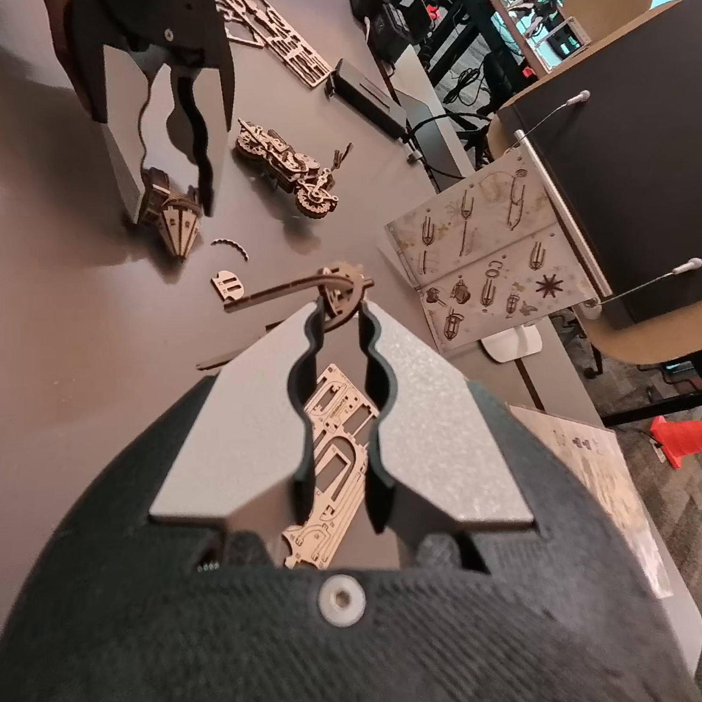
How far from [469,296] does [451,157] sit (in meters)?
0.391

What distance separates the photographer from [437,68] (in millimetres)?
2272

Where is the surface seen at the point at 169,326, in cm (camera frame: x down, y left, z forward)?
(-1.9, 13.0, 27.0)

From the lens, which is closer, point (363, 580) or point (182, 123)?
point (363, 580)

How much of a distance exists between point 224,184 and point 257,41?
0.261 m

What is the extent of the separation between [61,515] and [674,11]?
673 mm

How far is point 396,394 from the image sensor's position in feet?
0.296

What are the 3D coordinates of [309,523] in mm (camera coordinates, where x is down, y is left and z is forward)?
(121, 30, 275)

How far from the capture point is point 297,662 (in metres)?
0.046

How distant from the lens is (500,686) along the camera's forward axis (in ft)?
0.147

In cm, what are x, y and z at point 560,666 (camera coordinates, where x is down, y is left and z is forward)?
(3.6, -2.4, 4.6)

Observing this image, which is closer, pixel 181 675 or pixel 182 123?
pixel 181 675

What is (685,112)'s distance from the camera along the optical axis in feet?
1.224

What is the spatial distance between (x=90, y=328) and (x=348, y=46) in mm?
647

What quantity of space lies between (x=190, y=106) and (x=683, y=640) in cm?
80.5

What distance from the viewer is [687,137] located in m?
0.371

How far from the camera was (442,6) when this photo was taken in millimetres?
2522

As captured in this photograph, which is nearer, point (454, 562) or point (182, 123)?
point (454, 562)

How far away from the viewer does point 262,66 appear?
45.5 cm

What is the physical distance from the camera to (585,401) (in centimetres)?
62.0

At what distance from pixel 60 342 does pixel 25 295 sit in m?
0.035
